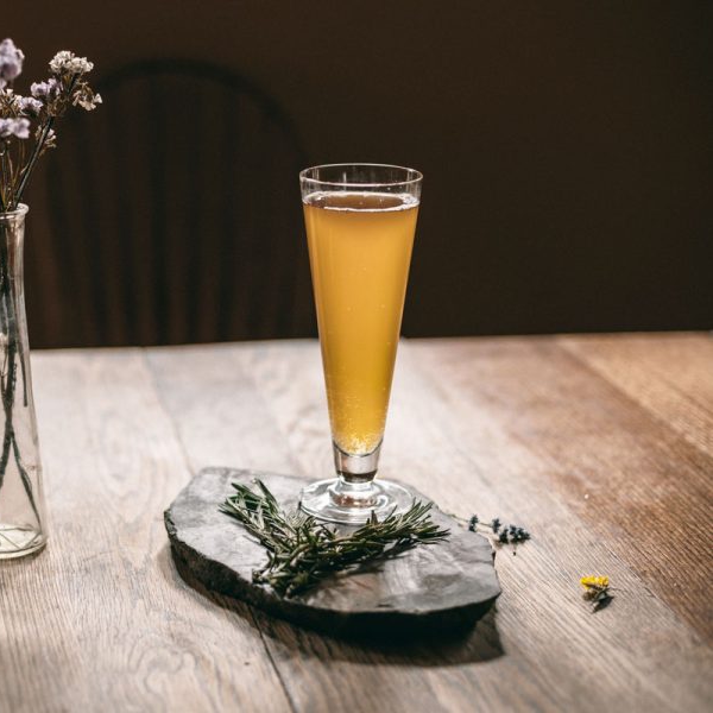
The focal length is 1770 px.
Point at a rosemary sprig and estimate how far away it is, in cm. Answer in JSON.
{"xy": [319, 541], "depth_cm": 98.0}
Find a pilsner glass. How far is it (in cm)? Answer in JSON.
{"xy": [358, 321], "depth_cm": 102.1}
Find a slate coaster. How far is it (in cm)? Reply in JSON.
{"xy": [347, 594], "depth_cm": 93.7}
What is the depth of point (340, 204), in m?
1.004
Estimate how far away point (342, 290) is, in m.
1.015
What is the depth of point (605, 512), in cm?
108.1
